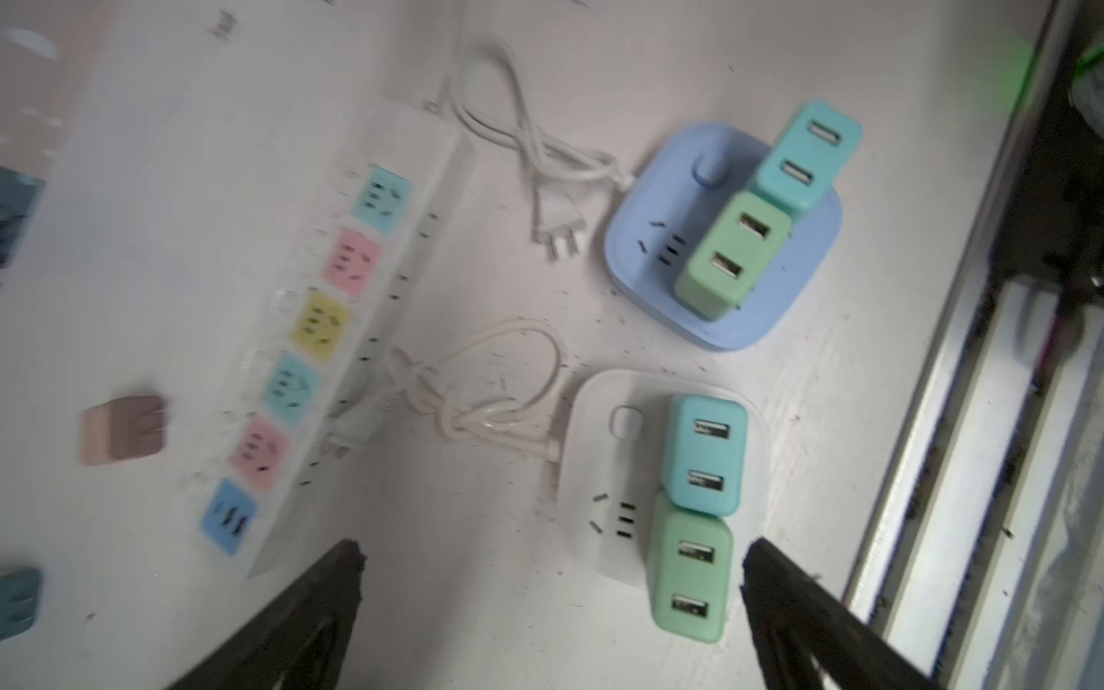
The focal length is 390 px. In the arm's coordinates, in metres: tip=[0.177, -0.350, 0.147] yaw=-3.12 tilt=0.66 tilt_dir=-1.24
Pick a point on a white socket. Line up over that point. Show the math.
White socket: at (591, 467)
Where the gripper would land: (594, 476)
Offset right in the image ≈ -0.001 m
Offset up in the image ≈ 0.004 m
Image right, in the arm's axes = (cos(yaw), sin(yaw)) = (cos(-3.12), sin(-3.12)) = (-1.000, -0.022)
Image up, in the arm's axes = (-sin(yaw), cos(yaw)) = (0.022, -1.000)
Move = offset right × image right + offset up × image up = -0.001 × (-1.000, -0.022) + 0.004 × (0.022, -1.000) = (0.001, -0.004) m
New position = tip + move = (0.177, -0.350) + (0.001, -0.004) = (0.178, -0.354) m
Distance to move = √(0.001² + (-0.004)²) = 0.004 m
Lined up to begin with (within 0.02 m)? 0.004 < 0.02, so yes
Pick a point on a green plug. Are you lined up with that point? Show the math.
Green plug: at (689, 574)
Where the gripper would land: (594, 476)
Offset right in the image ≈ 0.039 m
Offset up in the image ≈ -0.024 m
Image right, in the arm's axes = (cos(yaw), sin(yaw)) = (cos(-3.12), sin(-3.12)) = (-1.000, -0.022)
Image up, in the arm's axes = (-sin(yaw), cos(yaw)) = (0.022, -1.000)
Move = offset right × image right + offset up × image up = 0.039 × (-1.000, -0.022) + (-0.024) × (0.022, -1.000) = (-0.040, 0.023) m
New position = tip + move = (0.177, -0.350) + (-0.040, 0.023) = (0.137, -0.327) m
Distance to move = √((-0.040)² + 0.023²) = 0.046 m
Lined up (within 0.02 m)? 0.046 ≥ 0.02, so no
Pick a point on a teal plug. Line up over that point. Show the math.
Teal plug: at (704, 454)
Where the gripper would land: (594, 476)
Offset right in the image ≈ 0.047 m
Offset up in the image ≈ 0.017 m
Image right, in the arm's axes = (cos(yaw), sin(yaw)) = (cos(-3.12), sin(-3.12)) = (-1.000, -0.022)
Image up, in the arm's axes = (-sin(yaw), cos(yaw)) = (0.022, -1.000)
Move = offset right × image right + offset up × image up = 0.047 × (-1.000, -0.022) + 0.017 × (0.022, -1.000) = (-0.047, -0.018) m
New position = tip + move = (0.177, -0.350) + (-0.047, -0.018) = (0.130, -0.368) m
Distance to move = √((-0.047)² + (-0.018)²) = 0.050 m
Lined up to begin with (within 0.02 m)? 0.050 ≥ 0.02, so no
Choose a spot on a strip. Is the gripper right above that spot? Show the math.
Strip: at (310, 334)
Where the gripper would land: (594, 476)
Offset right in the image ≈ -0.178 m
Offset up in the image ≈ 0.076 m
Image right, in the arm's axes = (cos(yaw), sin(yaw)) = (cos(-3.12), sin(-3.12)) = (-1.000, -0.022)
Image up, in the arm's axes = (-sin(yaw), cos(yaw)) = (0.022, -1.000)
Move = offset right × image right + offset up × image up = -0.178 × (-1.000, -0.022) + 0.076 × (0.022, -1.000) = (0.180, -0.072) m
New position = tip + move = (0.177, -0.350) + (0.180, -0.072) = (0.357, -0.422) m
Distance to move = √(0.180² + (-0.072)²) = 0.194 m
Lined up (within 0.02 m)? 0.194 ≥ 0.02, so no
